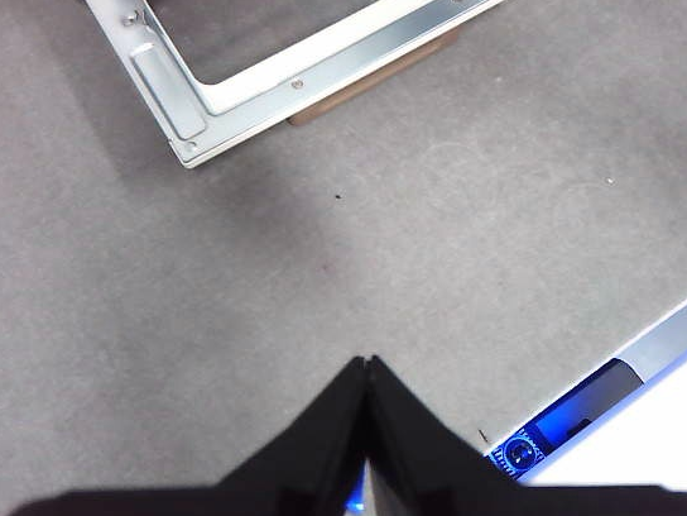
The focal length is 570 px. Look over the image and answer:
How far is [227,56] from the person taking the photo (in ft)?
1.356

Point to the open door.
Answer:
(292, 49)

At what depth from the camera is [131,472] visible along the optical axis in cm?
33.7

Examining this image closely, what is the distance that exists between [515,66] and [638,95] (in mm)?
89

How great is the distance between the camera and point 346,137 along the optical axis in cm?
39.6

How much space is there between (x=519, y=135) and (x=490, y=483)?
0.354 metres

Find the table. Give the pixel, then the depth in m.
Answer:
(331, 258), 0.372 m

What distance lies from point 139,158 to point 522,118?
0.865 feet

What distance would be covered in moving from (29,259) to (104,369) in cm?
8.8

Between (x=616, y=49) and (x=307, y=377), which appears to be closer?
(x=307, y=377)

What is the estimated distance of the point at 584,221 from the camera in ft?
1.237

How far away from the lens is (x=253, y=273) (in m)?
0.369

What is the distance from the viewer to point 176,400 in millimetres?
348

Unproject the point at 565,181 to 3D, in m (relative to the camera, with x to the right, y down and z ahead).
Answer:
(0.151, -0.052, 0.385)

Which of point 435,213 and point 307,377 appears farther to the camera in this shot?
point 435,213

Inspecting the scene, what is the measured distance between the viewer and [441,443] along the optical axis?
0.089 meters

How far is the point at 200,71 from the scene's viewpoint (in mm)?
410

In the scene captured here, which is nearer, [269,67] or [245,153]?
[269,67]

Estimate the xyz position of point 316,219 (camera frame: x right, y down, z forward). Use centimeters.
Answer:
(-1.8, -2.6, 37.9)
